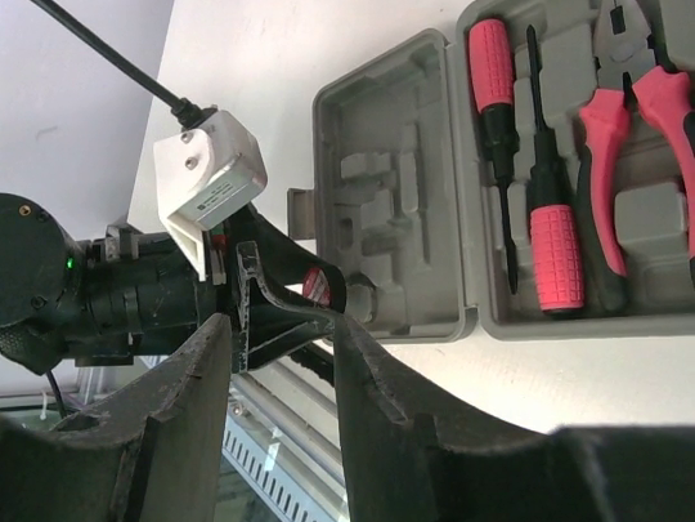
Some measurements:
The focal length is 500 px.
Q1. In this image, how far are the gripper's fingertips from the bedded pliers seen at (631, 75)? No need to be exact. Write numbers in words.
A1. twenty-two centimetres

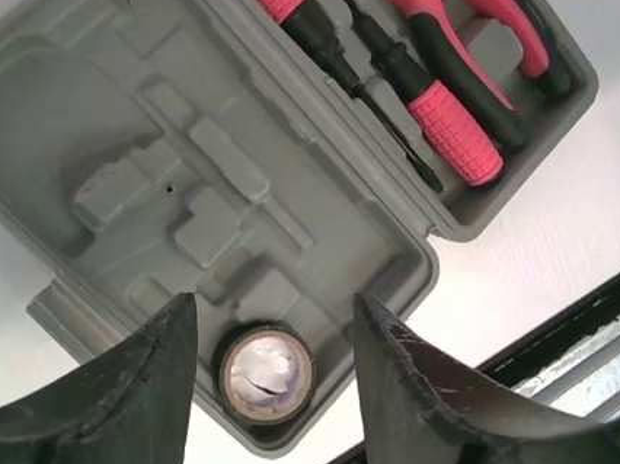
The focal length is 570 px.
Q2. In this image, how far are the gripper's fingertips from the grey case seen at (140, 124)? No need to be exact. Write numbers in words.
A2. thirteen centimetres

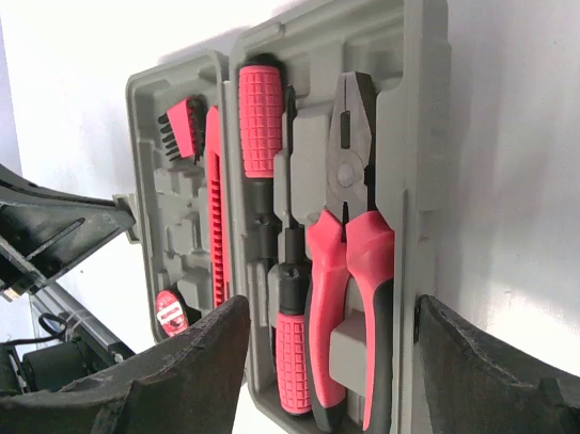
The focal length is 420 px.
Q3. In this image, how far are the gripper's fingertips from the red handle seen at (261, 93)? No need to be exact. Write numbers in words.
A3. eleven centimetres

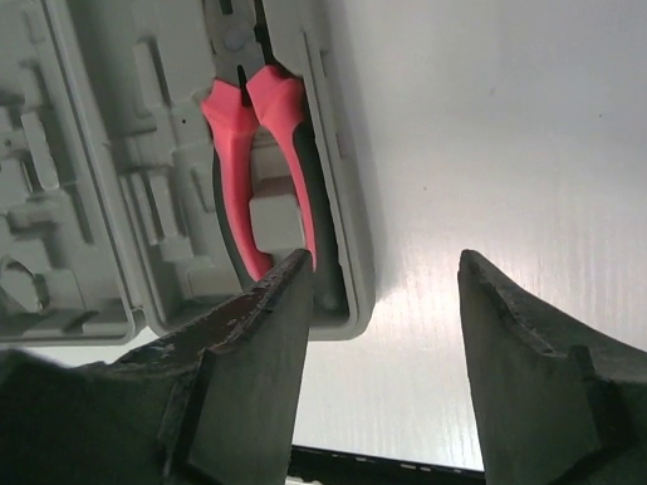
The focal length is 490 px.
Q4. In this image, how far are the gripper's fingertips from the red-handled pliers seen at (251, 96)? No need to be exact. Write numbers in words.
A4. ten centimetres

